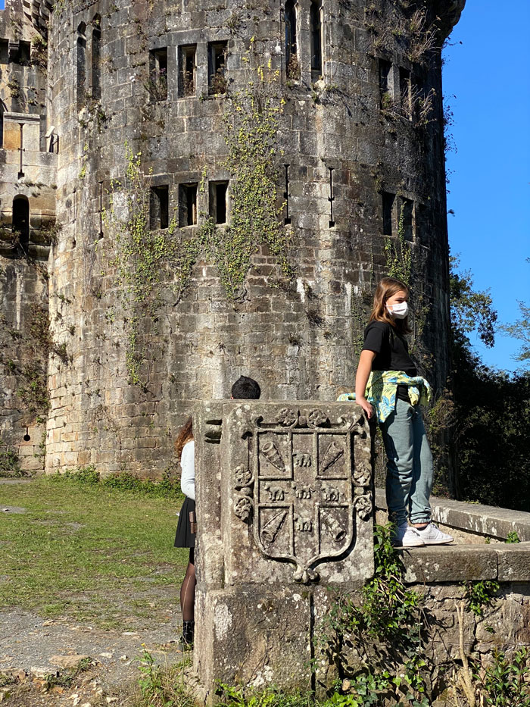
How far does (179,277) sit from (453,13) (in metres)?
10.8

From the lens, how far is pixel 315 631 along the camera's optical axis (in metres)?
5.02

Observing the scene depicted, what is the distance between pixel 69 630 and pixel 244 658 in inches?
92.7

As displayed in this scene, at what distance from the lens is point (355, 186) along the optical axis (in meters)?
19.3

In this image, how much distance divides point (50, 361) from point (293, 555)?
17029 millimetres

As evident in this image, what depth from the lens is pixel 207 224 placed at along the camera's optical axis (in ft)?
61.1

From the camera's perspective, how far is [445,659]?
5.20 metres

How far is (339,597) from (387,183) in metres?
15.8

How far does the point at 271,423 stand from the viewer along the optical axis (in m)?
5.09

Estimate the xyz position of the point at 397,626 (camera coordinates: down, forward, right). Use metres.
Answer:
(1.53, 5.08, 0.74)

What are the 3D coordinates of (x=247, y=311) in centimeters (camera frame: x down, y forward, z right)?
(-85, 1842, -36)

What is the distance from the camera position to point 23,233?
21.5m

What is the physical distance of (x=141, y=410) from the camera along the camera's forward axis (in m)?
18.8

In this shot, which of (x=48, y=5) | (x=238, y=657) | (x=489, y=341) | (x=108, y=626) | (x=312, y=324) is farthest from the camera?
(x=489, y=341)

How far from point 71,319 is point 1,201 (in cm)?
347

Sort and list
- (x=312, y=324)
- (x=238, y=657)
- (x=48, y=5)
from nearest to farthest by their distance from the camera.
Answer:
(x=238, y=657)
(x=312, y=324)
(x=48, y=5)

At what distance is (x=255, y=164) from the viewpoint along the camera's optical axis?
736 inches

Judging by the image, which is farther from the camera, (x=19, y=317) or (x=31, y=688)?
(x=19, y=317)

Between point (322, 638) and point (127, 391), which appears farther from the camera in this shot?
point (127, 391)

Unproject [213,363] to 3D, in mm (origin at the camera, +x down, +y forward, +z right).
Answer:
(199, 18359, -1035)

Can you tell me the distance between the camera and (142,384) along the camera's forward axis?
61.6 feet

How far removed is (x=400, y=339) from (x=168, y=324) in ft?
43.2

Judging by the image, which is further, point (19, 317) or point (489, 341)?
point (489, 341)
